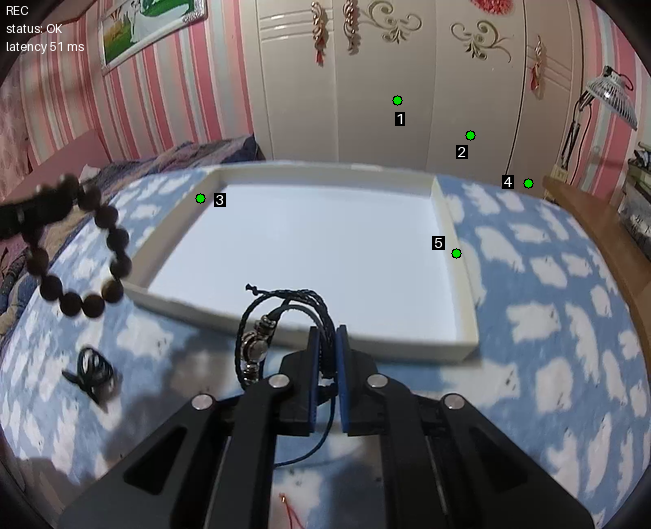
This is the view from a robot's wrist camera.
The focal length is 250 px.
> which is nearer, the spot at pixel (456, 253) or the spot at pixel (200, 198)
the spot at pixel (456, 253)
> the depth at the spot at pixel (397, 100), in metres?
0.830m
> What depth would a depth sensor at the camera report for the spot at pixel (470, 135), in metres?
0.846m
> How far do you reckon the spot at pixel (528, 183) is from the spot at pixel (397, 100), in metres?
0.756m
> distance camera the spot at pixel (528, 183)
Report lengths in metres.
0.882m
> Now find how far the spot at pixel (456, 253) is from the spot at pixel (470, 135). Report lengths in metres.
0.980m
